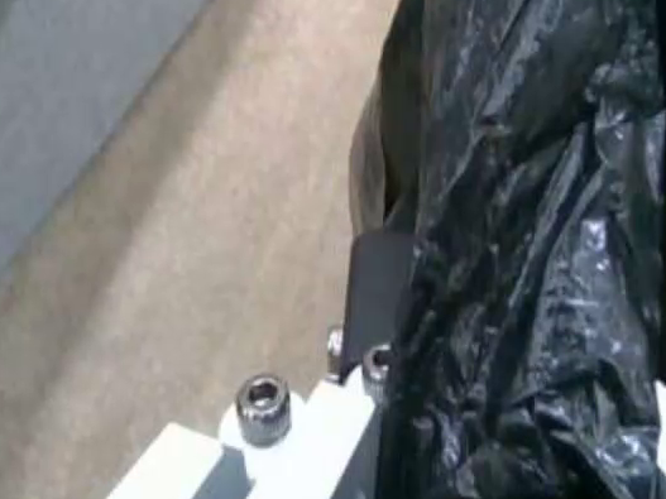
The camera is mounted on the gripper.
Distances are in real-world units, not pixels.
- est. distance the point at (9,272) to the point at (233,150): 0.198m
- measured distance the point at (317,245) to the point at (354,91): 0.127m
- the point at (303,28) / the point at (61,215) distance: 0.258m
- the point at (354,91) distance to camera: 0.583m
- the point at (317,245) observed depth: 0.527m
- the point at (9,272) depth value: 0.538m
- distance camera to the point at (233,150): 0.570m
- distance from camera to the point at (149,43): 0.577m
